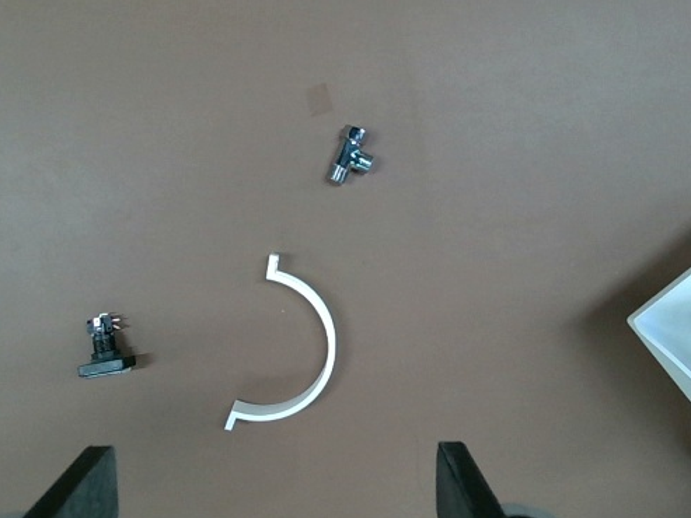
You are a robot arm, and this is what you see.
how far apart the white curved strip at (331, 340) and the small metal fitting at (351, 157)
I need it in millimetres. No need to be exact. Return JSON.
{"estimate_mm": 187}
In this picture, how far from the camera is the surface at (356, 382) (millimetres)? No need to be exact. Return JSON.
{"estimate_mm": 580}
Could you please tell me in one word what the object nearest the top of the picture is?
Fitting
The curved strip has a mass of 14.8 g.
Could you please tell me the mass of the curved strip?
The curved strip has a mass of 14.8 g.
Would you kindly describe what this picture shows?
A shiny metal T-shaped fitting, a white curved strip and a small black part with metal pieces on top lie on a brownish-grey surface, with part of a white object at the right edge and dark gripper fingers at the bottom.
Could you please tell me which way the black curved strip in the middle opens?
The curved strip is actually white, and it opens towards the left.
